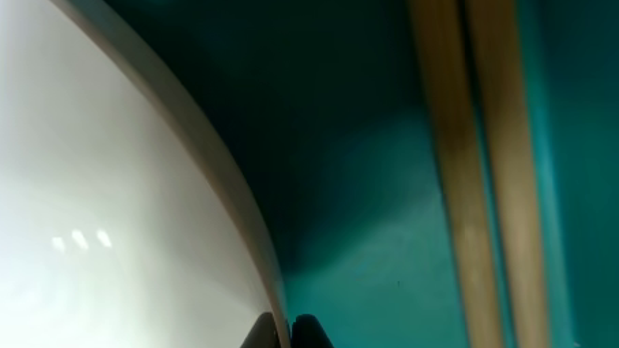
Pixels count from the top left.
[request] Which of the spot at pixel (36, 59) or the spot at pixel (109, 281) is the shorter distance from the camera?
Options: the spot at pixel (109, 281) | the spot at pixel (36, 59)
[reply] the spot at pixel (36, 59)
[request] Estimate the distance that separates the spot at pixel (190, 41) and the spot at pixel (416, 262).
Options: 6.6 cm | 3.2 cm
[reply] 6.6 cm
[request] Less than 4.1 cm between the lens and the spot at pixel (415, 236)?
Options: Yes | No
[reply] No
[request] How far apart are the spot at pixel (109, 281) and the spot at pixel (36, 59) in real space, point to point?
Options: 2.3 cm | 6.1 cm | 3.7 cm
[reply] 6.1 cm
[request] Figure out whether the spot at pixel (190, 41) or the spot at pixel (66, 341) is nearer the camera.
Options: the spot at pixel (190, 41) | the spot at pixel (66, 341)
[reply] the spot at pixel (190, 41)
